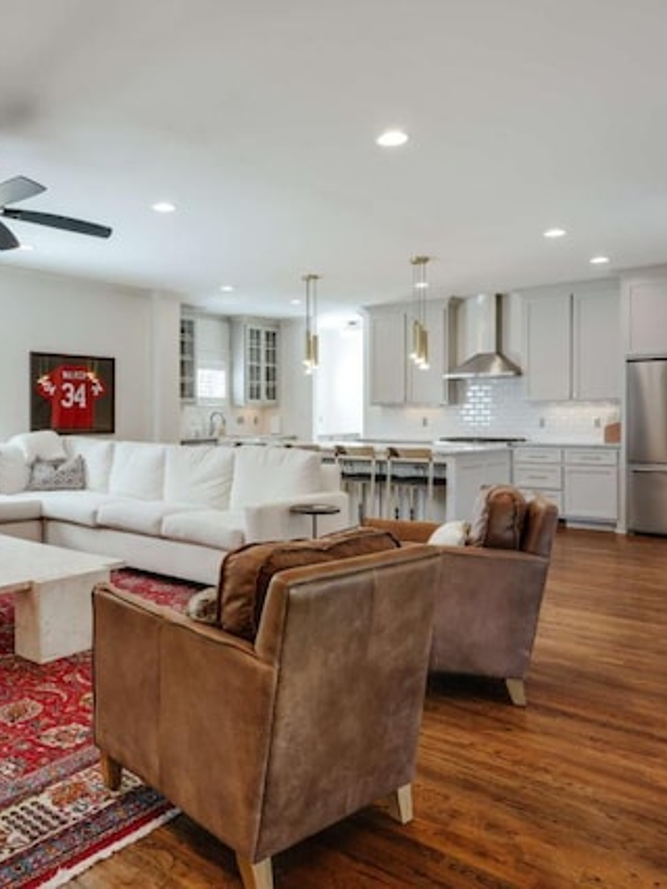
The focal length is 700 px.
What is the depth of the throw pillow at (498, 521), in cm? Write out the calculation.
Endpoints: (505, 485), (493, 549)
Real size ~ 27.1 cm
Size in pixels = sqrt((505 - 493)**2 + (549 - 485)**2) = 65 px
Distance = focal length * real size / size in pixels = 700 * 27.1 / 65 = 291.8 cm
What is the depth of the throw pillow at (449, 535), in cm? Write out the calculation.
Endpoints: (428, 536), (470, 536)
Real size ~ 18.4 cm
Size in pixels = 470 - 428 = 42 px
Distance = focal length * real size / size in pixels = 700 * 18.4 / 42 = 306.7 cm
